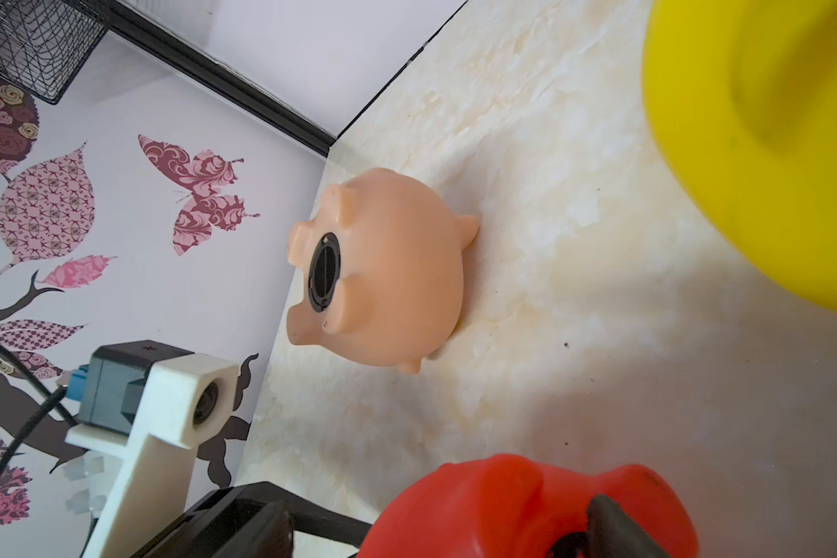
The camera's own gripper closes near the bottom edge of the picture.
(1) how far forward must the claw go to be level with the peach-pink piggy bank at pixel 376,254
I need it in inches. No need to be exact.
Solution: 5 in
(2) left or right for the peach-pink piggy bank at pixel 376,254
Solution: left
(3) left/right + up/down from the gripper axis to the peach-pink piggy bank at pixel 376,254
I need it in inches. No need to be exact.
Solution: left: 1 in and up: 1 in
